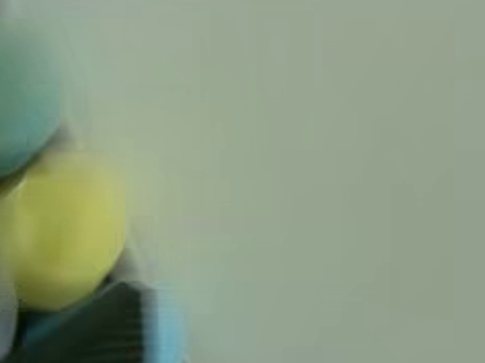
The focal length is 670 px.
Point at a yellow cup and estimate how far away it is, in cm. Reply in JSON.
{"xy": [46, 228], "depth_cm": 39.8}
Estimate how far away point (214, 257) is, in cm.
42.6
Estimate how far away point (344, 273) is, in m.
0.42
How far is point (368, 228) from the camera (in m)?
0.41
